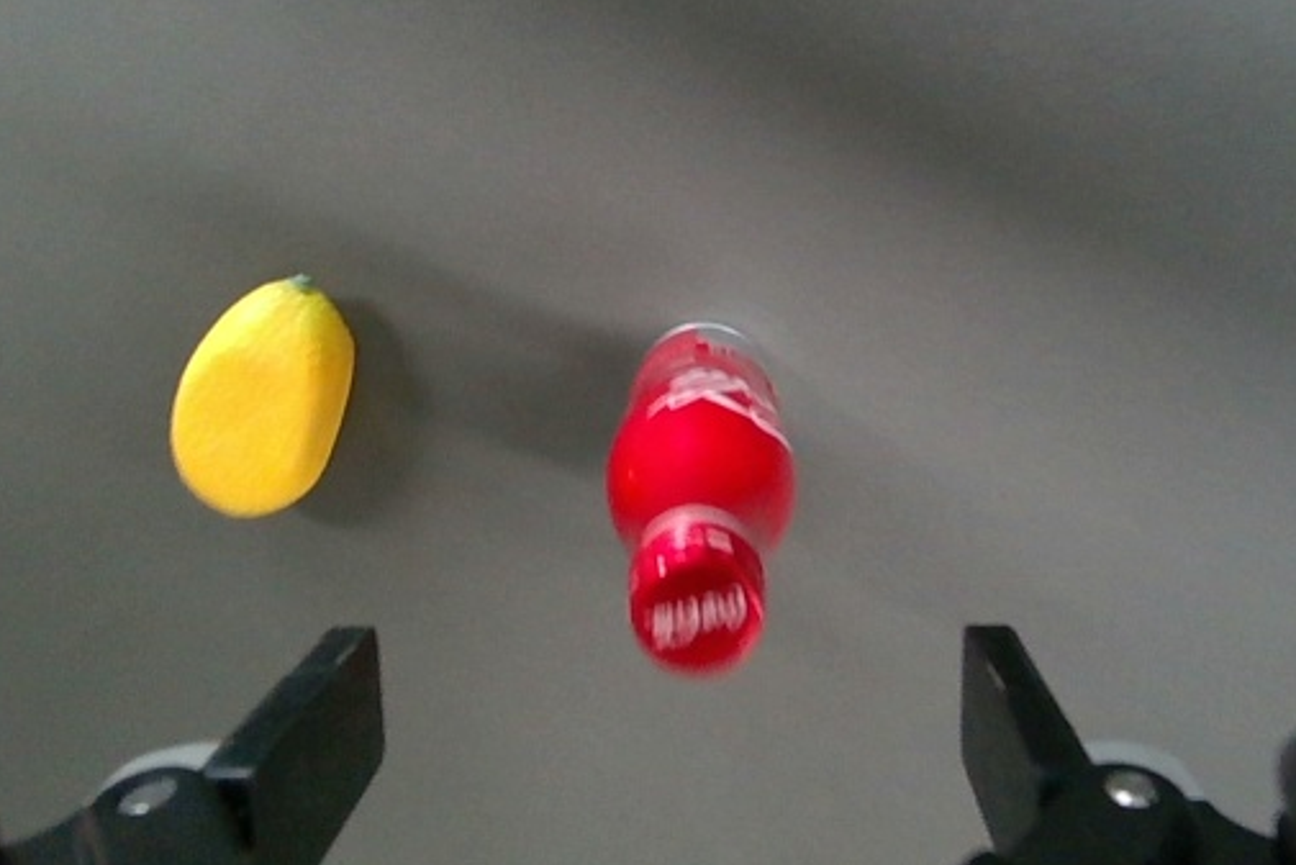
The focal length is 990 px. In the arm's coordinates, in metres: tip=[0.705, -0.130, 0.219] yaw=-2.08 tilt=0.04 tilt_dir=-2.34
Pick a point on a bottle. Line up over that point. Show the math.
Bottle: at (699, 473)
Spot straight below the gripper: (667, 532)
Gap right in the picture ≈ 0.007 m
Gap up in the picture ≈ 0.003 m
Picture right, in the arm's axes = (cos(yaw), sin(yaw)) = (cos(-2.08), sin(-2.08)) = (-0.487, -0.873)
Picture up, in the arm's axes = (-sin(yaw), cos(yaw)) = (0.873, -0.487)
Move = gap right × picture right + gap up × picture up = 0.007 × (-0.487, -0.873) + 0.003 × (0.873, -0.487) = (-0.001, -0.008) m
New position = tip + move = (0.705, -0.130) + (-0.001, -0.008) = (0.704, -0.138) m
Length of the move = √((-0.001)² + (-0.008)²) = 0.008 m
Lined up to begin with (within 0.02 m)? 0.008 < 0.02, so yes
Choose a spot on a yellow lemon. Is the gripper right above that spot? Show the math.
Yellow lemon: at (268, 401)
Spot straight below the gripper: (667, 532)
Gap right in the picture ≈ -0.132 m
Gap up in the picture ≈ 0.002 m
Picture right, in the arm's axes = (cos(yaw), sin(yaw)) = (cos(-2.08), sin(-2.08)) = (-0.487, -0.873)
Picture up, in the arm's axes = (-sin(yaw), cos(yaw)) = (0.873, -0.487)
Move = gap right × picture right + gap up × picture up = -0.132 × (-0.487, -0.873) + 0.002 × (0.873, -0.487) = (0.066, 0.114) m
New position = tip + move = (0.705, -0.130) + (0.066, 0.114) = (0.771, -0.016) m
Length of the move = √(0.066² + 0.114²) = 0.132 m
Lined up (within 0.02 m)? 0.132 ≥ 0.02, so no
